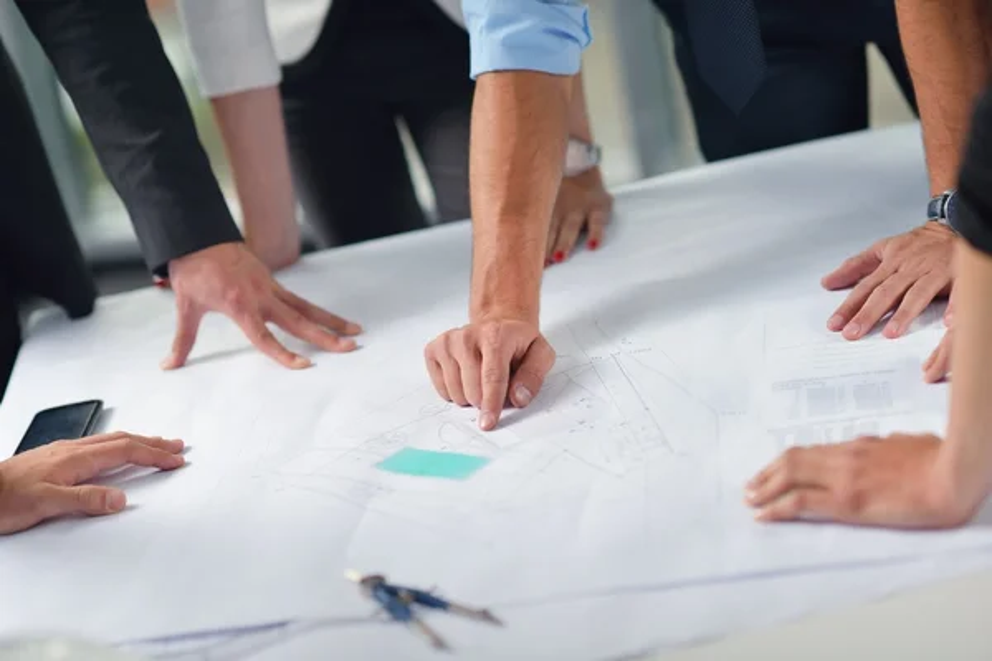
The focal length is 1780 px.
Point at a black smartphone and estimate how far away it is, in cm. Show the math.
Pixel: (62, 425)
Endpoints: (17, 447), (101, 407)
Apparent span = √((101 - 17)² + (447 - 407)²) = 93 px
Physical span ≈ 8.0 cm
Distance = focal length · physical span / apparent span = 1780 · 8.0 / 93 = 153.1 cm
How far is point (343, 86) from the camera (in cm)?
200.0
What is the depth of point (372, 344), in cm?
162.3
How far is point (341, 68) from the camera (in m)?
1.984
